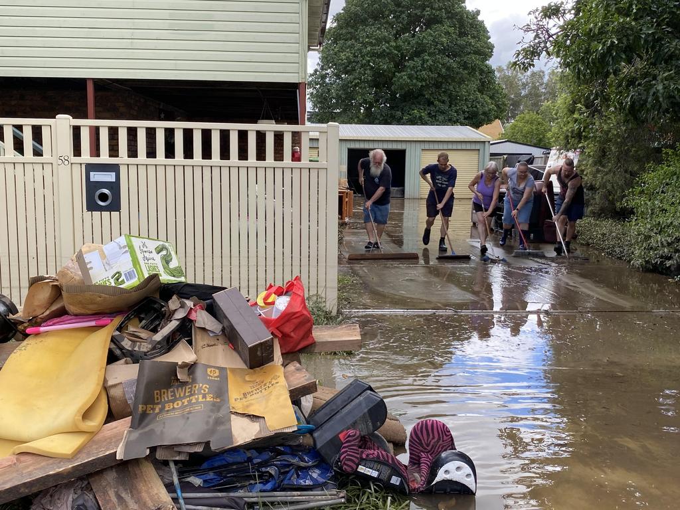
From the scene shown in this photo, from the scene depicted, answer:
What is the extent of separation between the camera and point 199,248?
231 inches

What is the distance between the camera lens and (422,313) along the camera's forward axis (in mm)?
6625

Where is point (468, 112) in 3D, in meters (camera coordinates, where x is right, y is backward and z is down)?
(7.48, -36.09, -8.29)

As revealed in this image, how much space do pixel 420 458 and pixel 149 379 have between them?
1.48 meters

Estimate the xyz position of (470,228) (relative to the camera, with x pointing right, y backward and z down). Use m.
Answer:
(3.21, -15.24, -0.66)

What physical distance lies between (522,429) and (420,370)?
3.78ft

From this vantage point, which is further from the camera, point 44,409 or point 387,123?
point 387,123

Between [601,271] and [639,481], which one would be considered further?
[601,271]

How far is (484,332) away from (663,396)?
6.04 ft

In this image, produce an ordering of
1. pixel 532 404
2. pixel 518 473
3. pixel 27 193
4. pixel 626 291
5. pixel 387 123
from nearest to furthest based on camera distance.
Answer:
pixel 518 473
pixel 532 404
pixel 27 193
pixel 626 291
pixel 387 123

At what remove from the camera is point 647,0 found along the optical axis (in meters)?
8.08

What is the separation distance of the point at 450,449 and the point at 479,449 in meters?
0.40

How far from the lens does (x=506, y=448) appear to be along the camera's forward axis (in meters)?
3.67

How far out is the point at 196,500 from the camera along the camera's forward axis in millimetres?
2824

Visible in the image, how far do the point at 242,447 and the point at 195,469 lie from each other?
0.80 ft

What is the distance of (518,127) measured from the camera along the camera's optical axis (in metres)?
49.6

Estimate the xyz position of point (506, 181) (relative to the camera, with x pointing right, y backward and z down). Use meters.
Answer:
(3.31, -12.34, -1.46)

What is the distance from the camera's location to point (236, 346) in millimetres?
3330

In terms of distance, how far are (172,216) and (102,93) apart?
6.11 meters

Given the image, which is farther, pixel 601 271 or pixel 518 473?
pixel 601 271

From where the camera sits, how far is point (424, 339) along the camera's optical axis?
5766 millimetres

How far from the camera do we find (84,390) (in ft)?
9.76

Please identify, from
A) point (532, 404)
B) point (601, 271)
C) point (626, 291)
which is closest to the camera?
point (532, 404)
